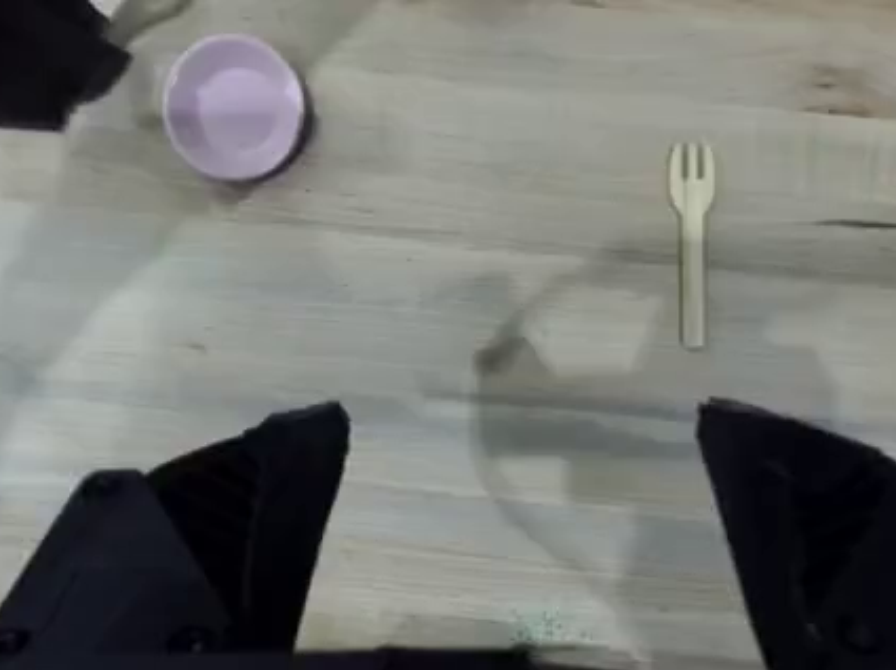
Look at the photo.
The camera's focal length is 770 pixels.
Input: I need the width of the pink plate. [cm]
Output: 8.0 cm
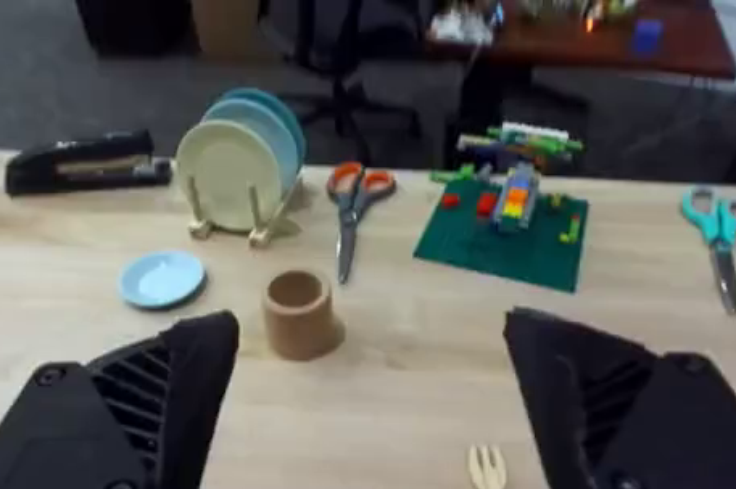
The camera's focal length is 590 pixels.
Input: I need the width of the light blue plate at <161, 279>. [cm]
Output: 8.0 cm
